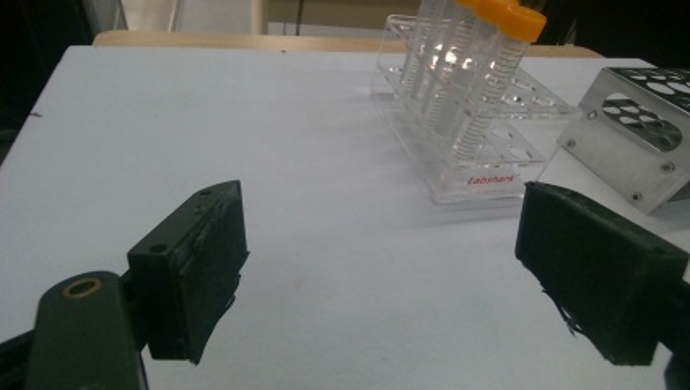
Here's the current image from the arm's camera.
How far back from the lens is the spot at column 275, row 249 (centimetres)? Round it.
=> 19 centimetres
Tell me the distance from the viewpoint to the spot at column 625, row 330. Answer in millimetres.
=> 68 millimetres
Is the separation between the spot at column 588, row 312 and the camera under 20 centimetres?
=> Yes
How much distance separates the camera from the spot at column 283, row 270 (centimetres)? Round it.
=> 19 centimetres
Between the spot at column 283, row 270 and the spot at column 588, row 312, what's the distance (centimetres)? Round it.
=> 14 centimetres
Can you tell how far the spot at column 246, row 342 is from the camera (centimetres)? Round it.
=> 16 centimetres
